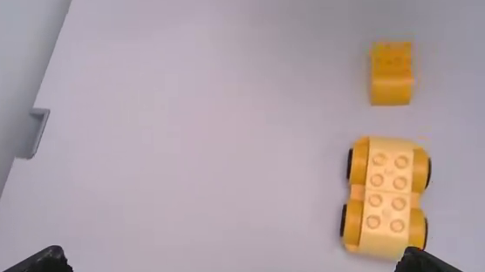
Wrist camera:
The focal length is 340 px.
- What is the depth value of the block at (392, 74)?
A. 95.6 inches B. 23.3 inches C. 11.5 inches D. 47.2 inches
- C
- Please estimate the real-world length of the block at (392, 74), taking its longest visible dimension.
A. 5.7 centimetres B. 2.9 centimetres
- A
